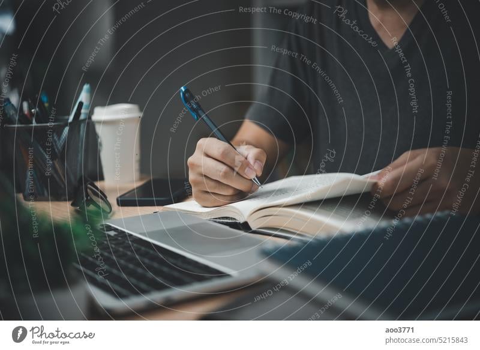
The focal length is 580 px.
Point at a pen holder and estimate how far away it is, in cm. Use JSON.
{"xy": [48, 158], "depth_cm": 64.0}
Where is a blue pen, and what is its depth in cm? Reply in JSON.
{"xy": [205, 117], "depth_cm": 65.8}
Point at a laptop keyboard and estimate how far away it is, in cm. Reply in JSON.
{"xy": [140, 266], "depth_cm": 56.0}
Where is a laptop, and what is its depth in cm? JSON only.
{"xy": [167, 260], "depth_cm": 56.4}
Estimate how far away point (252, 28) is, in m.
0.663
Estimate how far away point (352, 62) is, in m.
0.730
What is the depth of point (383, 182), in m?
0.658
